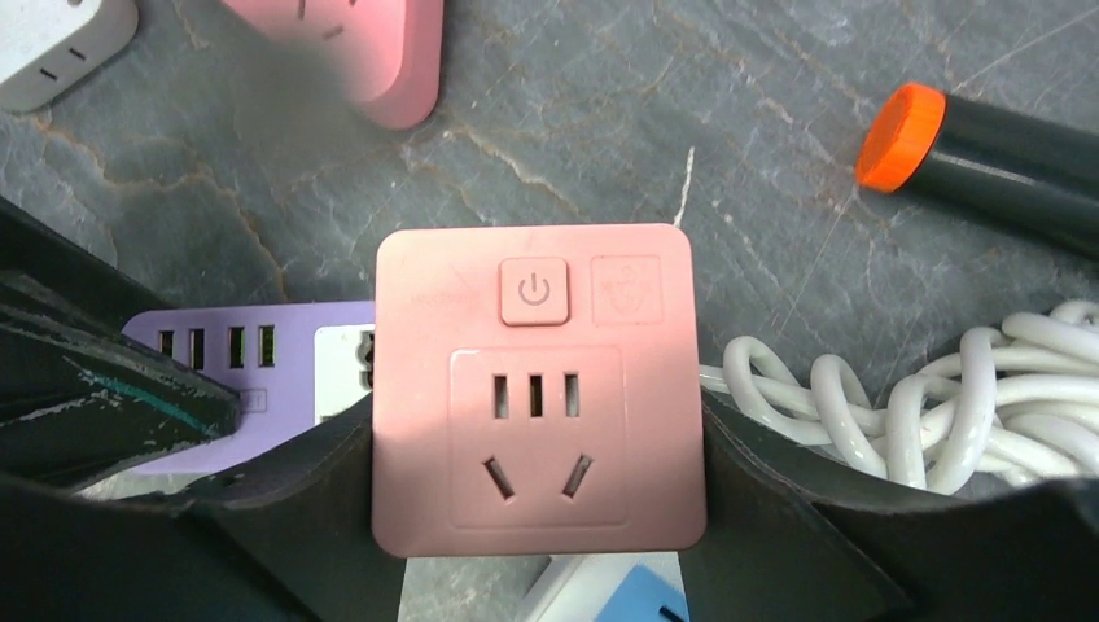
Does a 7 cm opening suffice to grasp the plug at (539, 402) across its width? True or false?
Answer: True.
Let me know the depth of the plug at (539, 402).
Answer: Approx. 9.9 cm.
